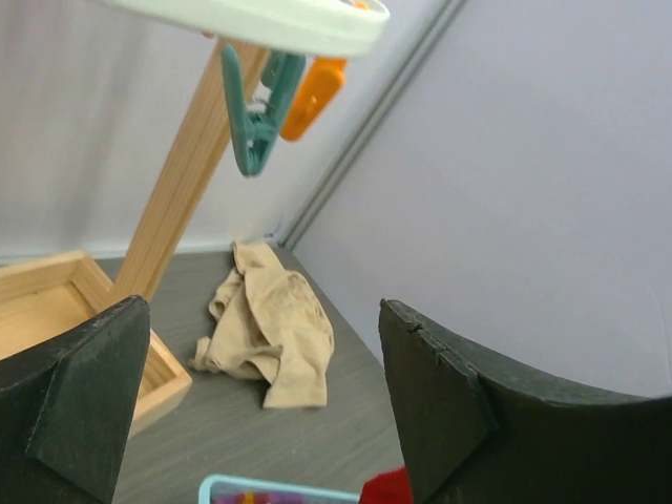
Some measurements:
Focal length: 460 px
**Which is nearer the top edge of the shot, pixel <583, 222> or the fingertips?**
Pixel <583, 222> is closer to the top edge than the fingertips.

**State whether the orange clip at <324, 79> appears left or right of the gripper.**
The orange clip at <324, 79>? right.

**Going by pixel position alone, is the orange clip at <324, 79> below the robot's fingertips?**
No.

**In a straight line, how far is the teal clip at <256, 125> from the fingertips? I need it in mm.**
I estimate 83 millimeters.

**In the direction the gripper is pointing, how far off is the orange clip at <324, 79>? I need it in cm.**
About 12.3 centimeters along the axis.

